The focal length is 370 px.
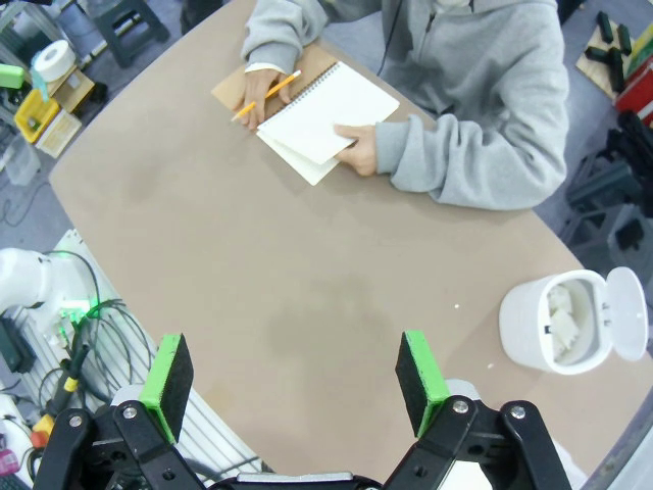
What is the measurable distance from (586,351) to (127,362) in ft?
2.789

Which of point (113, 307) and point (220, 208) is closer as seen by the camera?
point (220, 208)

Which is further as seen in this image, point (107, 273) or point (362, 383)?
point (107, 273)

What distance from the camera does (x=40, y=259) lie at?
1.882 feet

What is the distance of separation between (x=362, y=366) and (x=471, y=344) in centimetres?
17.1

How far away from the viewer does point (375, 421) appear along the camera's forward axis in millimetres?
518

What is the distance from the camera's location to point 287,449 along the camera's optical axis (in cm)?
51.8

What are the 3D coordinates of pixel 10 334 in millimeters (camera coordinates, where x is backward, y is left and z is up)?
(-675, 796, -204)

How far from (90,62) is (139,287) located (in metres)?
2.056

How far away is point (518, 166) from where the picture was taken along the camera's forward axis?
483 millimetres

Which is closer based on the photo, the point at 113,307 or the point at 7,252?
the point at 7,252

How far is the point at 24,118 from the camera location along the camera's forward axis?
1.471 metres

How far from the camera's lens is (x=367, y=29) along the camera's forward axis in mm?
1654

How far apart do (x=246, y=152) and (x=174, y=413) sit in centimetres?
54.9

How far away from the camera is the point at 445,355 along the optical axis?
1.732ft

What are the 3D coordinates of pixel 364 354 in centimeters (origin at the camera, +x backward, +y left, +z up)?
(-53.6, -5.7, -15.0)

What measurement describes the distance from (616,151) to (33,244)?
2810mm

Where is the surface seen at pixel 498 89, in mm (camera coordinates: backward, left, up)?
(-510, -276, 262)

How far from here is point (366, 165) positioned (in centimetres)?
54.1

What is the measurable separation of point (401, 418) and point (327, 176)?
0.395 m

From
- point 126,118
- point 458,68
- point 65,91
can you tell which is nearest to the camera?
point 458,68

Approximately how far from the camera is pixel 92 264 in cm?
72.3

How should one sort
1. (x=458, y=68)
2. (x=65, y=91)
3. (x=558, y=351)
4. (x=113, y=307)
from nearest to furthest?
(x=558, y=351), (x=458, y=68), (x=113, y=307), (x=65, y=91)
